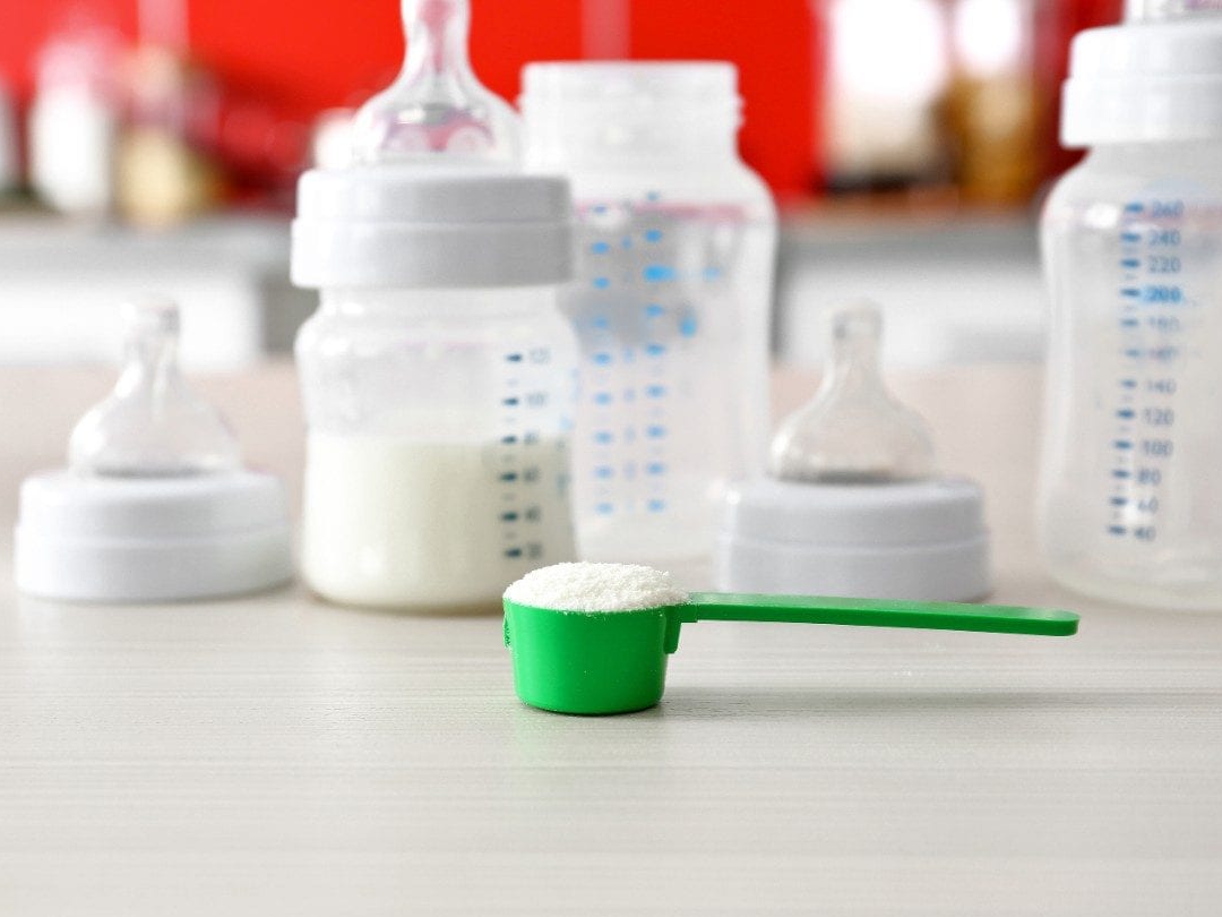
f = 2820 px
### Which of the green measuring scoop and the bottle with milk at (431, 382) is the camera farther from? Tell me briefly.
Looks like the bottle with milk.

### Which would the camera see as farther away: the clear plastic bottle at (661, 298) or point (898, 765)? Tell me briefly.
The clear plastic bottle at (661, 298), by depth.

### Estimate depth: point (1179, 369). (Unit: metres) Tell me briefly.
0.67 meters, roughly.

